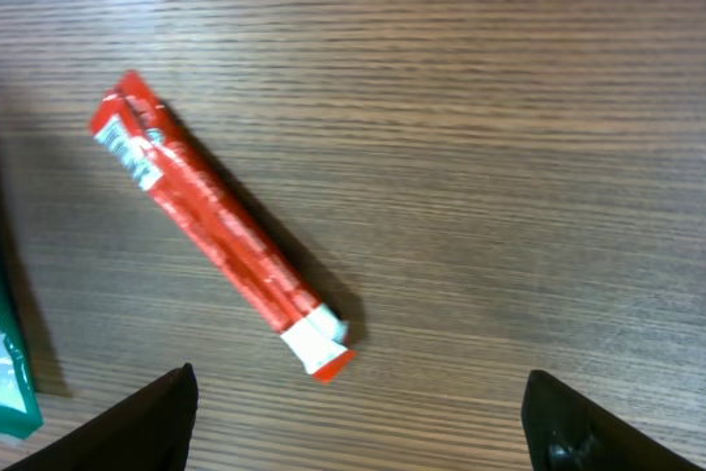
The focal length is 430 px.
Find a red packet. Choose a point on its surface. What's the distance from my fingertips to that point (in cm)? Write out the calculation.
Where the fingertips would meet: pixel (358, 390), depth: about 9.5 cm
Red packet: pixel (135, 128), depth: about 17.0 cm
Forward = object depth - fingertip depth = 17.0 - 9.5 = 7.5 cm
Right of the fingertips: about -9.0 cm
Down from the fingertips: about -7.7 cm
Total distance = sqrt(forward^2 + right^2 + down^2) = sqrt(7.5^2 + (-9.0)^2 + (-7.7)^2) = 14.0 cm
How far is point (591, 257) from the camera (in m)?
0.165
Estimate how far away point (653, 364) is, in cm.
17.8
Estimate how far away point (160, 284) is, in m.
0.208
